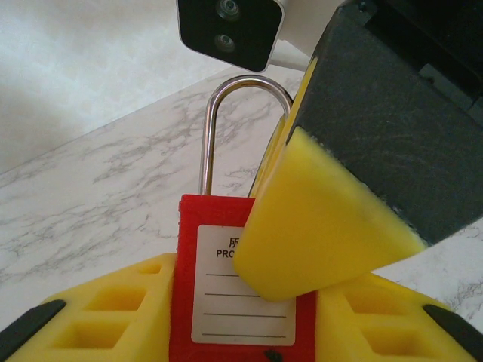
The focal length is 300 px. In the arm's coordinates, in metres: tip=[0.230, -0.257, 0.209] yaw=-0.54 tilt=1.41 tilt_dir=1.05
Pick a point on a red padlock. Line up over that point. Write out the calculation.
Red padlock: pixel (189, 226)
Going straight down, the gripper lands at: (243, 271)
Error right in the image ~ -0.012 m
Error up in the image ~ -0.003 m
Image right, in the arm's axes = (cos(yaw), sin(yaw)) = (cos(-0.54), sin(-0.54)) = (0.858, -0.514)
Image up, in the arm's axes = (-sin(yaw), cos(yaw)) = (0.514, 0.858)
Move = error right * image right + error up * image up = -0.012 * (0.858, -0.514) + (-0.003) * (0.514, 0.858) = (-0.012, 0.004) m
Goal = tip + move = (0.230, -0.257) + (-0.012, 0.004) = (0.218, -0.253) m
Distance to move = sqrt((-0.012)**2 + 0.004**2) = 0.013 m
Already lined up (within 0.02 m)? 0.013 < 0.02, so yes
